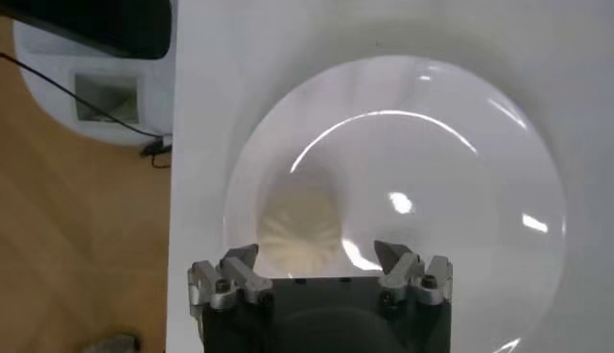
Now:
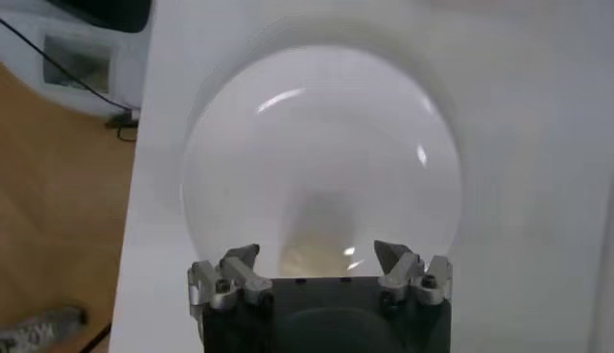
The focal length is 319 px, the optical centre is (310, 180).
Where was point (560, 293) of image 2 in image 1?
out of view
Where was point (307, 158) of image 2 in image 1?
[366, 188]
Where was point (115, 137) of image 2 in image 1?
[150, 165]
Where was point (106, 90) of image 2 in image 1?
[136, 120]
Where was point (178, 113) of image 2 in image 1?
[214, 152]
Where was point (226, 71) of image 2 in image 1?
[262, 97]
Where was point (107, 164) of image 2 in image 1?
[145, 192]
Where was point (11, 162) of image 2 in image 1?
[58, 199]
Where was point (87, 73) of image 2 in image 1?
[116, 106]
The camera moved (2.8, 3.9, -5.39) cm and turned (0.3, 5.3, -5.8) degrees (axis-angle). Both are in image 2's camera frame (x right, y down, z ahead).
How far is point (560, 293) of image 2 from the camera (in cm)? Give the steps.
Same point in image 1: out of view, so can't triangulate
Estimated depth ≈ 40.8 cm
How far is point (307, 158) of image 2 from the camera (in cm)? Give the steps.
Same point in image 1: (366, 188)
Lens distortion: small
Corrected for the turn = (366, 188) rotated by (-0.3, -5.3, 5.8) degrees = (335, 194)
Shift in y = 194 - 158 = 36 px
Pixels from centre = 194 - 180 = 14 px
Depth = (focal length × move down - pixels from centre × move ahead) / shift = (319 × 3.9 - 14 × (-5.39)) / 36 = (1244.1 - (-75.46)) / 36 = 1319.56 / 36 = 36.7 cm
